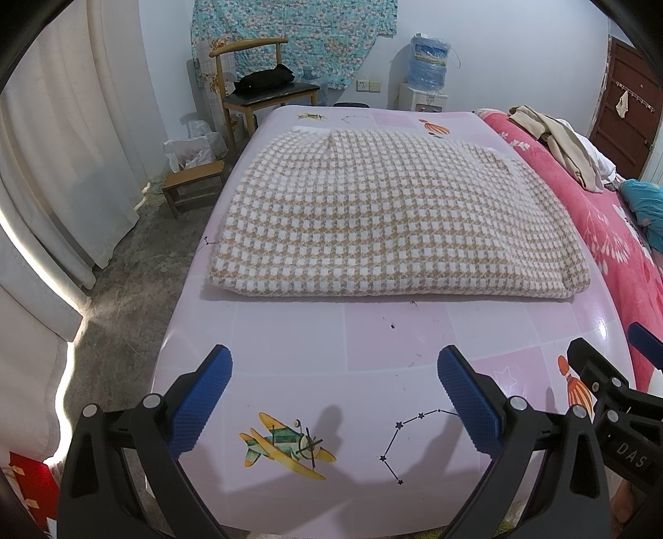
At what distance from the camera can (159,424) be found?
0.06m

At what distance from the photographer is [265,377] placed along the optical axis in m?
0.18

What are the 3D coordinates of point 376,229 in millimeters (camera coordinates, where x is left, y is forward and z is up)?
(-43, 231, 46)

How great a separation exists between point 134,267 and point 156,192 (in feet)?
1.92

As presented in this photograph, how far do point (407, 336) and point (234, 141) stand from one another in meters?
1.52

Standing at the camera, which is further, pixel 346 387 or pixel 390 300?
pixel 390 300

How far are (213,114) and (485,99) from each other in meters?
1.91

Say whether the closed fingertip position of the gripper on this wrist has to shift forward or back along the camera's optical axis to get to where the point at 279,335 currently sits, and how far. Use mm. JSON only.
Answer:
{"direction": "forward", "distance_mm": 72}

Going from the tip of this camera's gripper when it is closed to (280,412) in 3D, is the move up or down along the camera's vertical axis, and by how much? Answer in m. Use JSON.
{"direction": "down", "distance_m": 0.062}

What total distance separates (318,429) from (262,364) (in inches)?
2.63

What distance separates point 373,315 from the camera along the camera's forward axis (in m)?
0.21

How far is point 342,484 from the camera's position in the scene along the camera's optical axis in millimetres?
133

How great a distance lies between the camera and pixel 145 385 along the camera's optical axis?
60.0 cm

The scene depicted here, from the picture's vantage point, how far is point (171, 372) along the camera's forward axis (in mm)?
182

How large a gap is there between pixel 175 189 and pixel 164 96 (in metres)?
0.64

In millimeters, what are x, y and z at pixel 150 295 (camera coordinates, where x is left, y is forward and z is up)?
(679, 785, -60)

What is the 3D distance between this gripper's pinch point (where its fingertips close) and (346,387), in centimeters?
6.5

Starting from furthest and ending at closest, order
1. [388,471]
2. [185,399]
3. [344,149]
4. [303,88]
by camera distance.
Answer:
[303,88]
[344,149]
[388,471]
[185,399]

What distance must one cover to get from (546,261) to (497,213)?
9.1cm

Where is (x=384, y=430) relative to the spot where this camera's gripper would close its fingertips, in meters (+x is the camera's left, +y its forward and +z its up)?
(-0.038, 0.025, -0.072)

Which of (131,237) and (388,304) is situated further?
(131,237)

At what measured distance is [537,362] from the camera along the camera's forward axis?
0.17 meters

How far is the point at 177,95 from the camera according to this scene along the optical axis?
1.02m

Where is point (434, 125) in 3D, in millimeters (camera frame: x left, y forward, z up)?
(-249, 496, 371)

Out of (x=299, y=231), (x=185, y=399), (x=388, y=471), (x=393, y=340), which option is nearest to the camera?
(x=185, y=399)

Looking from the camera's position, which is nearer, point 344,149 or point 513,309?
point 513,309

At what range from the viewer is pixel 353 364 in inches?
7.37
